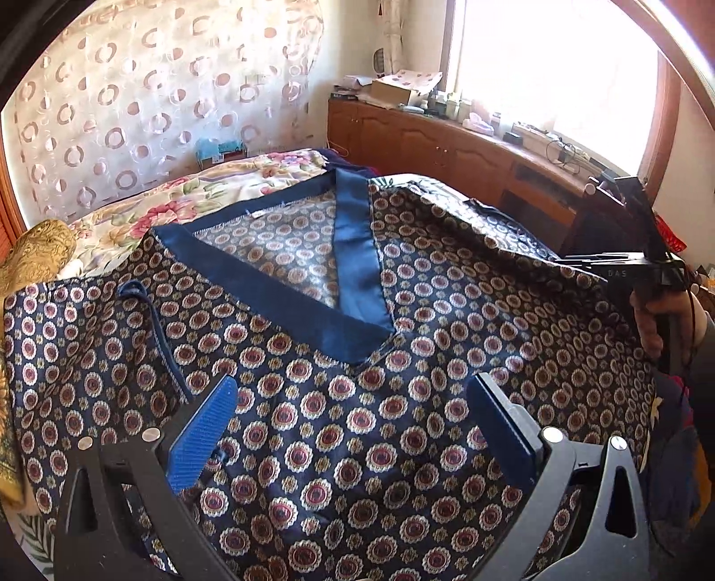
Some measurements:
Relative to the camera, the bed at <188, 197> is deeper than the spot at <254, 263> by 24.6 in.
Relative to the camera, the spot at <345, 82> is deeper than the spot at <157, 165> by 8.7 in.
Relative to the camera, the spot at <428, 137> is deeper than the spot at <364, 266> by 39.1 in.
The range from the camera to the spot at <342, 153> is 72.1 in.
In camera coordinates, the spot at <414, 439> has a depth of 5.3 in.
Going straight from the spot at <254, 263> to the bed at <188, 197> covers 35.1 in.
